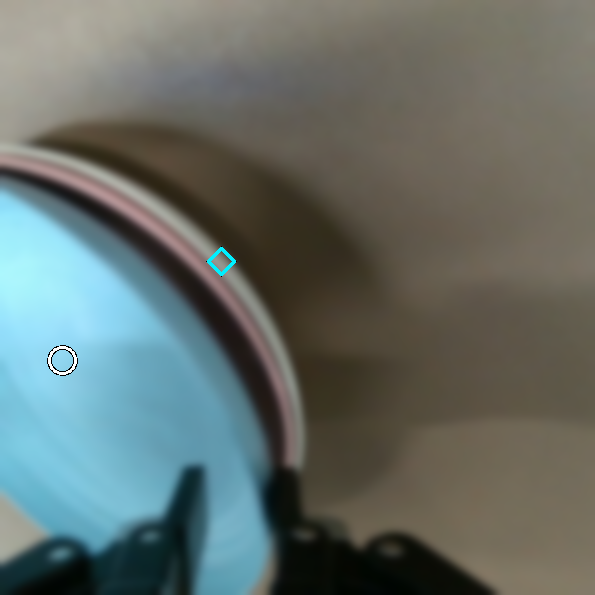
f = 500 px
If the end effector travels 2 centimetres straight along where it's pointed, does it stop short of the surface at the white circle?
Yes
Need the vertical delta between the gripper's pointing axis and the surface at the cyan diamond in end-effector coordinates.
Around 7.6 centimetres up, I think.
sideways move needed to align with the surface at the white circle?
Just about 7.5 centimetres left.
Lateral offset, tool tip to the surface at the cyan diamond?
0.4 centimetres left, roughly.
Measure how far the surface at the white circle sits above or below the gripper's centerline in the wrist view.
You need 3.4 centimetres up.
